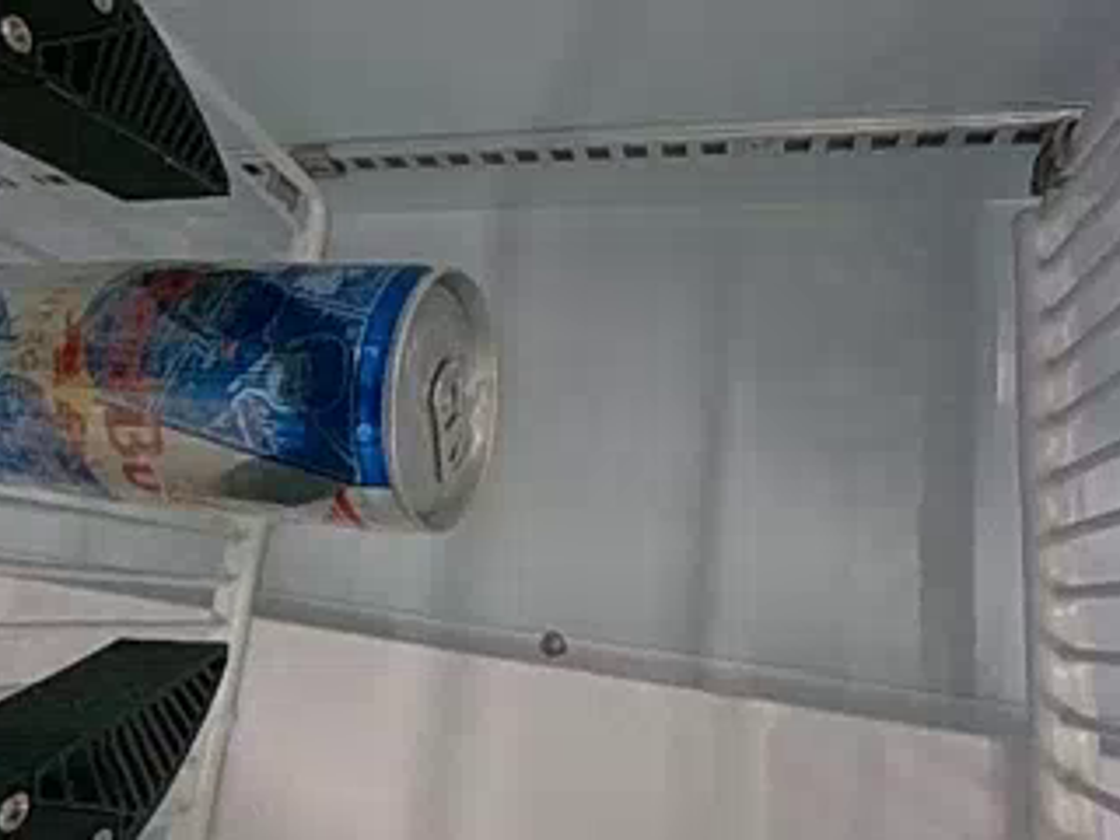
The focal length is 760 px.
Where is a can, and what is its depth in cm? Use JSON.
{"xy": [253, 390], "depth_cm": 13.2}
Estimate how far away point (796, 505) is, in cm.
28.0
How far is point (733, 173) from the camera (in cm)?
28.6
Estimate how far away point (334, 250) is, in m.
0.351
